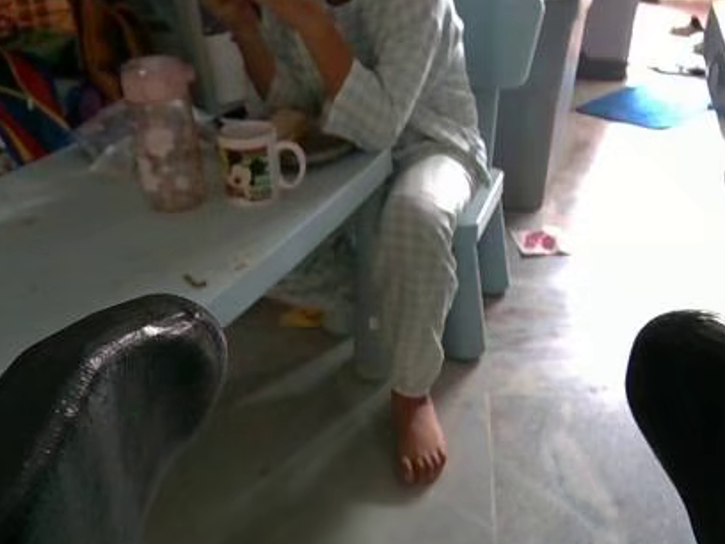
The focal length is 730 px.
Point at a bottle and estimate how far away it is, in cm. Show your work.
Location: (155, 80)
Edges: (155, 58), (173, 209)
Span in pixels = √((173 − 155)² + (209 − 58)²) = 152 px
Real span ≈ 19.4 cm
Distance from the camera = focal length × real span ÷ span in pixels = 730 × 19.4 ÷ 152 = 93.2 cm
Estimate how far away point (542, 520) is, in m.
1.12
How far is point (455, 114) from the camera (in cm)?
126.2
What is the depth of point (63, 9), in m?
1.53
